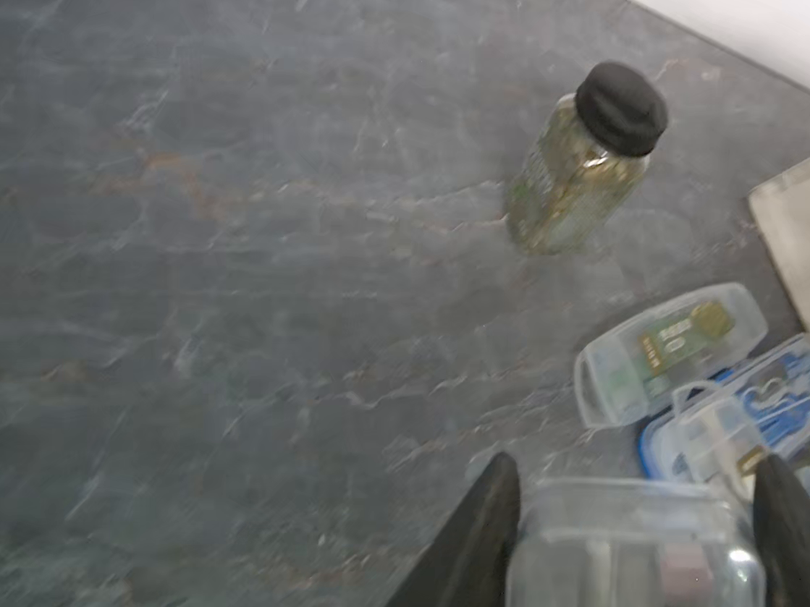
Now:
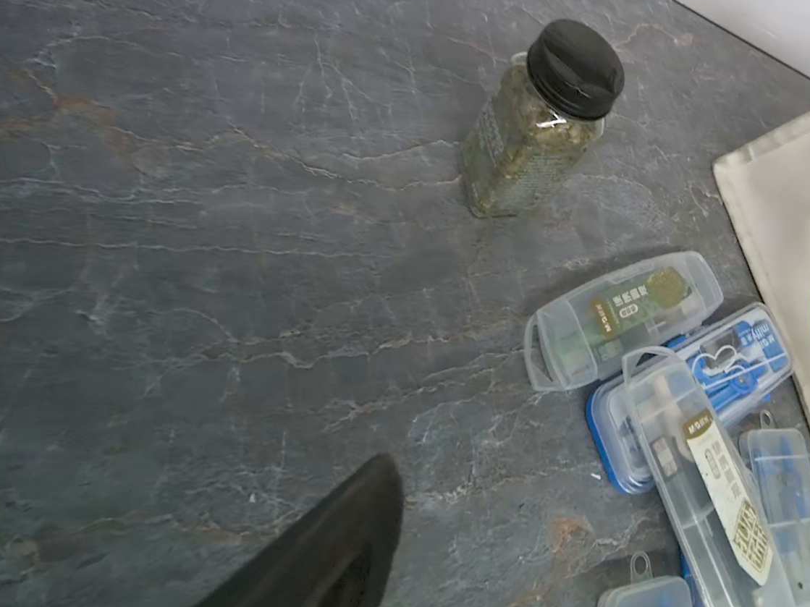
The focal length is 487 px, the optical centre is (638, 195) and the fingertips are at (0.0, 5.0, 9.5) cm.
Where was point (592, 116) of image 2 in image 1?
[638, 152]
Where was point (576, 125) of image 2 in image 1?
[622, 162]
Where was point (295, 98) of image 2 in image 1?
[354, 147]
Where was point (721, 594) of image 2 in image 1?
out of view
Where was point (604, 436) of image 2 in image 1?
[656, 474]
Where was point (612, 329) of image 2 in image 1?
[659, 364]
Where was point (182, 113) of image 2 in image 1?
[254, 166]
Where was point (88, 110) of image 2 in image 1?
[173, 166]
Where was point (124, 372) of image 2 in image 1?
[205, 415]
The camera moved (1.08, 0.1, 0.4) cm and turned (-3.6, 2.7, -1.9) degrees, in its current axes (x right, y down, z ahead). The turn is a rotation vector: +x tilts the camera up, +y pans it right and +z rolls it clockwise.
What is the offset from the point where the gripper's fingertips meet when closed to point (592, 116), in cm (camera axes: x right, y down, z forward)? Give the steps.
Same point in image 1: (638, 152)
Lens distortion: small
Without the rotation = (638, 152) rotated by (3.6, -2.7, 1.9) degrees = (617, 121)
Parallax in x = 617 - 592 = 25 px
Pixels from centre = 617 - 638 = -21 px
Depth = (focal length * move right - pixels from centre * move ahead) / parallax = (487 * 1.08 - (-21) * 0.4) / 25 = (525.96 - (-8.4)) / 25 = 534.36 / 25 = 21.4 cm
Right of the camera ≈ -2.0 cm
Down from the camera ≈ -3.3 cm
From the fingertips = (right, down, depth) - fingertips = (-2.0, -3.3, 21.4) - (0.0, 5.0, 9.5) = (-2.0, -8.3, 11.9) cm
Would the fingertips close on that exact spot? no
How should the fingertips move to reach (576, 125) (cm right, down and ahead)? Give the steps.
Same point in image 1: (622, 162)
Lens distortion: small
Without the rotation = (622, 162) rotated by (3.6, -2.7, 1.9) degrees = (600, 130)
Parallax in x = 600 - 576 = 24 px
Pixels from centre = 600 - 638 = -38 px
Depth = (focal length * move right - pixels from centre * move ahead) / parallax = (487 * 1.08 - (-38) * 0.4) / 24 = (525.96 - (-15.2)) / 24 = 541.16 / 24 = 22.5 cm
Right of the camera ≈ -2.9 cm
Down from the camera ≈ -3.0 cm
From the fingertips = (right, down, depth) - fingertips = (-2.9, -3.0, 22.5) - (0.0, 5.0, 9.5) = (-2.9, -8.0, 13.0) cm
Would the fingertips close on that exact spot? no
